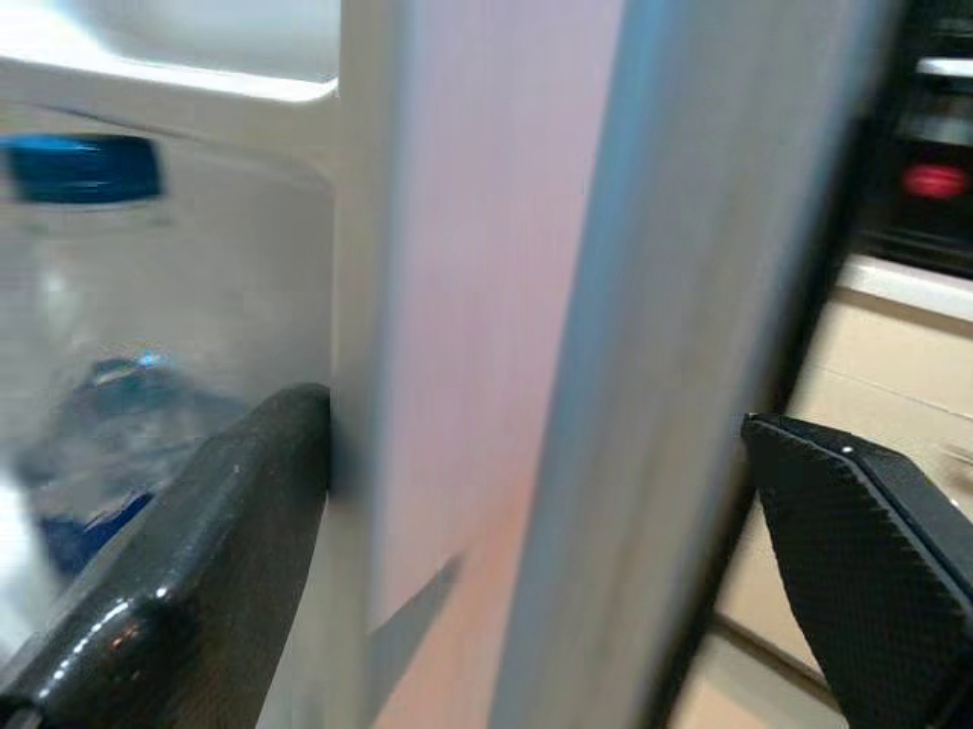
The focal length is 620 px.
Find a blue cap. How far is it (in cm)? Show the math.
Location: (82, 167)
Opposite edges: (81, 134), (81, 204)
Span in pixels = 204 - 134 = 70 px
Physical span ≈ 1.3 cm
Distance = focal length * physical span / span in pixels = 620 * 1.3 / 70 = 11.5 cm
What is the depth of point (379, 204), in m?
0.078
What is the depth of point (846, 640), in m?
0.074
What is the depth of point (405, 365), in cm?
8.8
